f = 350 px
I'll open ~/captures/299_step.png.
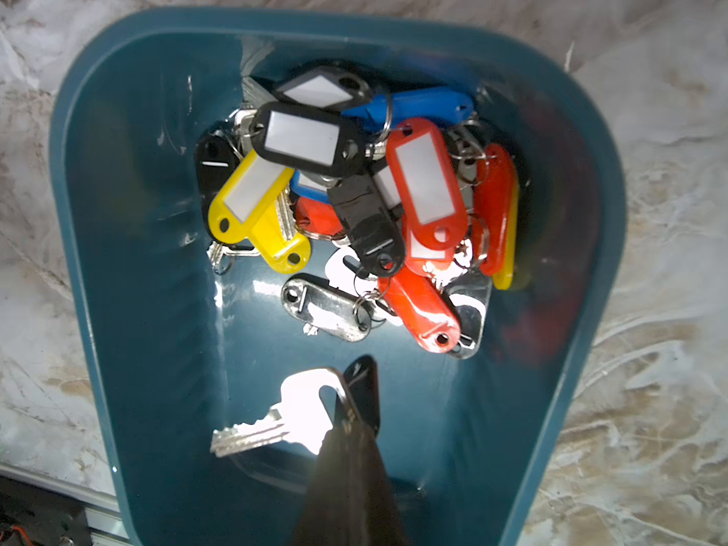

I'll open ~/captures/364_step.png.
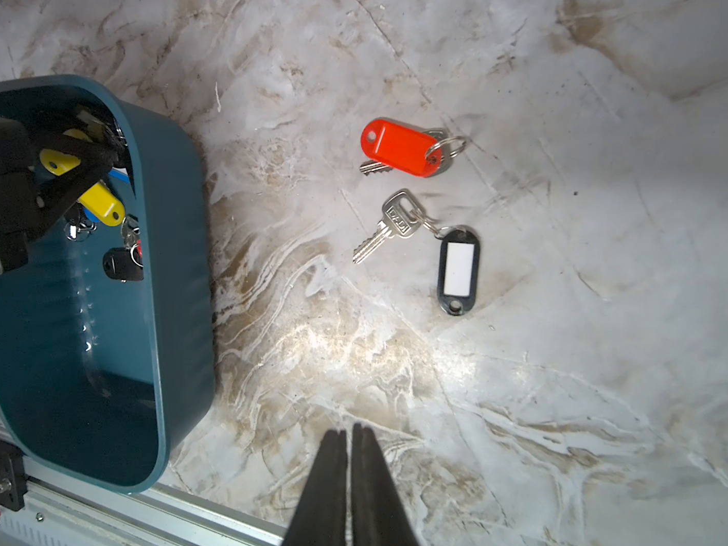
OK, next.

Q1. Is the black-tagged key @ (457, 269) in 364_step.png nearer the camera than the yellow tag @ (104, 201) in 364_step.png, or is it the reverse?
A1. The black-tagged key, it seems.

